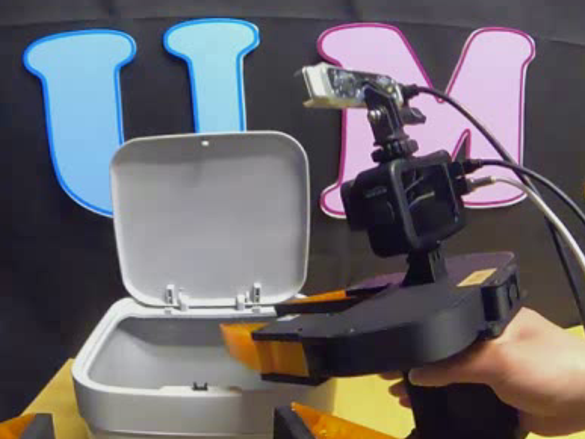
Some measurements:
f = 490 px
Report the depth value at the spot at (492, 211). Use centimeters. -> Roughly 78.0 cm from the viewpoint.
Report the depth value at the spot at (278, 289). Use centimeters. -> Roughly 52.4 cm from the viewpoint.
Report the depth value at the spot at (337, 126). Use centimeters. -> Roughly 69.8 cm from the viewpoint.
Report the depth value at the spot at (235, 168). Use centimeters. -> Roughly 47.0 cm from the viewpoint.
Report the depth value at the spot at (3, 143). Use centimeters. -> Roughly 59.9 cm from the viewpoint.
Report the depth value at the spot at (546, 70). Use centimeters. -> Roughly 70.8 cm from the viewpoint.
